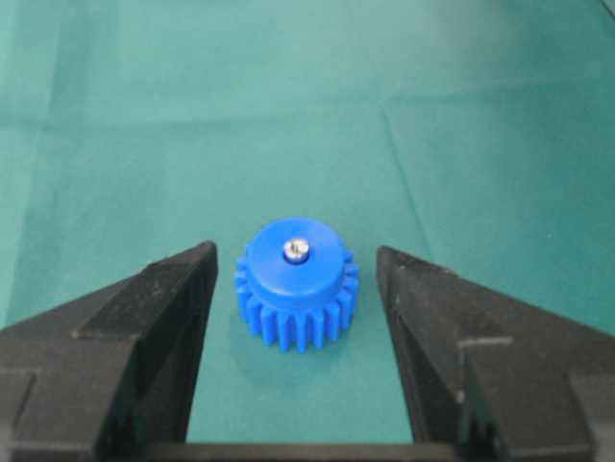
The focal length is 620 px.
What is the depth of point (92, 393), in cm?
8.2
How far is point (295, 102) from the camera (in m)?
0.45
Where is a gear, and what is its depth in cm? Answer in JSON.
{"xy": [296, 282], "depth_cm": 30.4}
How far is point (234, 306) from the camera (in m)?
0.35
